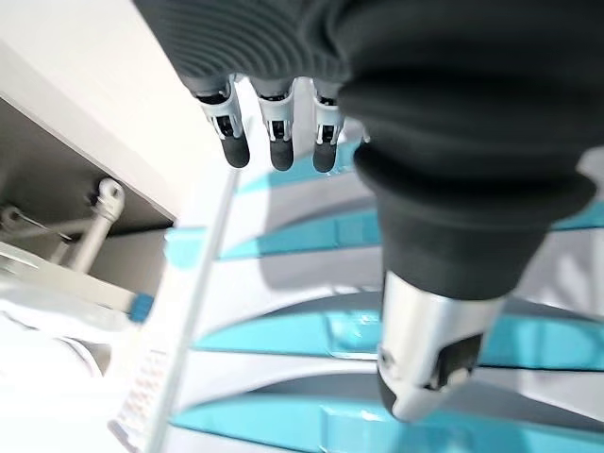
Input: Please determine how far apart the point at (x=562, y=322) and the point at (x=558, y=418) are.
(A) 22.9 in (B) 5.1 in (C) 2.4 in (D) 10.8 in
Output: (C) 2.4 in
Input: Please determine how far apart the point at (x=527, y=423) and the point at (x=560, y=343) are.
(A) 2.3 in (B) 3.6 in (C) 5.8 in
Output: (A) 2.3 in
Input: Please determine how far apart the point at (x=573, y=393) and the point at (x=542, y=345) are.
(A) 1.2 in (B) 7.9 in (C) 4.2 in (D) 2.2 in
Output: (A) 1.2 in
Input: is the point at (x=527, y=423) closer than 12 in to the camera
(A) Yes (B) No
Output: (A) Yes
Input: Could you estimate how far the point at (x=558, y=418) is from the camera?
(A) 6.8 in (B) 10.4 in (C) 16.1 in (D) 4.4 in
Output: (A) 6.8 in
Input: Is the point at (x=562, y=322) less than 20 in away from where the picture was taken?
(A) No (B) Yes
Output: (B) Yes
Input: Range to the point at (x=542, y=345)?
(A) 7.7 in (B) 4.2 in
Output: (A) 7.7 in
